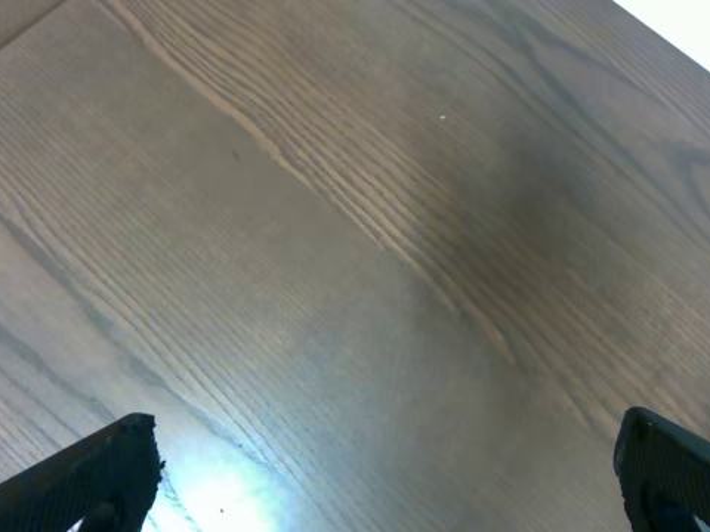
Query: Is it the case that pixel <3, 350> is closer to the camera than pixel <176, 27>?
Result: Yes
